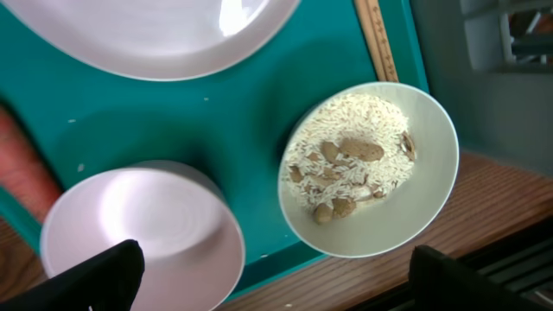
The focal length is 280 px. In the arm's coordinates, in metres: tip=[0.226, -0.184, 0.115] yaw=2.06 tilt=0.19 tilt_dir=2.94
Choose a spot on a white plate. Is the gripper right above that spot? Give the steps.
White plate: at (158, 40)
Spot straight below the gripper: (256, 152)
Offset right in the image ≈ -0.060 m
Offset up in the image ≈ 0.076 m
Image right, in the arm's axes = (cos(yaw), sin(yaw)) = (cos(2.06), sin(2.06)) = (-0.470, 0.883)
Image up, in the arm's axes = (-sin(yaw), cos(yaw)) = (-0.883, -0.470)
Move = offset right × image right + offset up × image up = -0.060 × (-0.470, 0.883) + 0.076 × (-0.883, -0.470) = (-0.039, -0.089) m
New position = tip + move = (0.226, -0.184) + (-0.039, -0.089) = (0.187, -0.273) m
Length of the move = √((-0.039)² + (-0.089)²) = 0.097 m
Lined up (within 0.02 m)? 0.097 ≥ 0.02, so no
